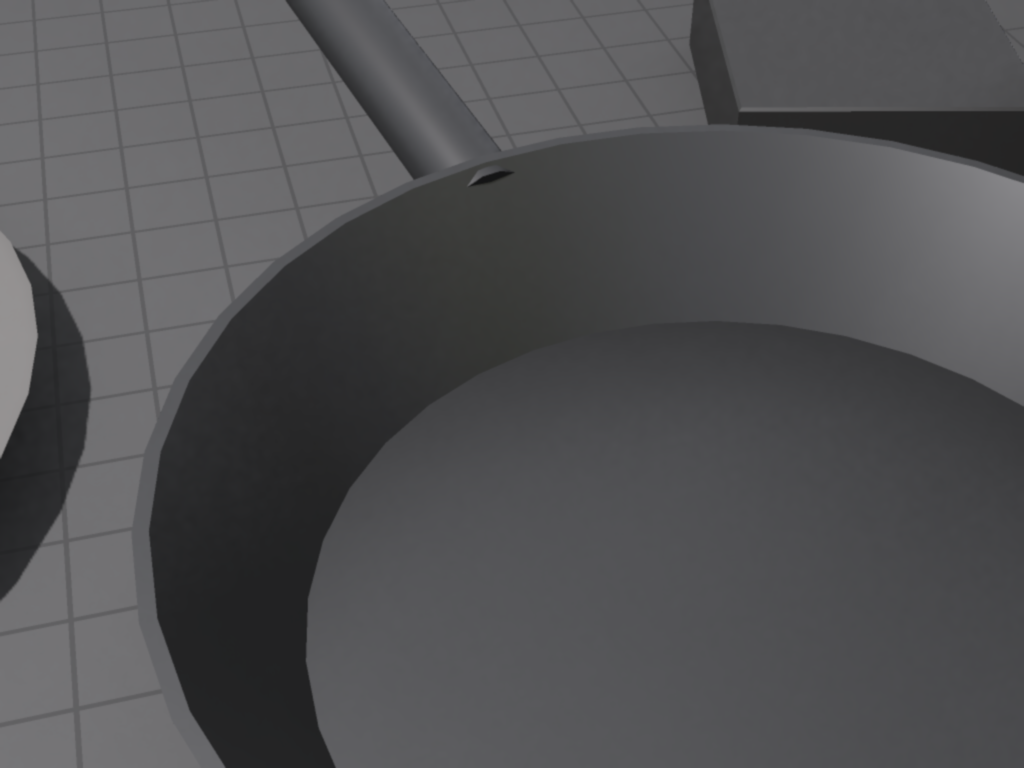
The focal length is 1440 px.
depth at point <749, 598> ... 0.296 metres
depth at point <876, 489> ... 0.320 metres
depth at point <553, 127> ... 0.445 metres
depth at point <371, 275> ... 0.330 metres
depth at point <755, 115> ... 0.392 metres
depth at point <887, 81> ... 0.402 metres
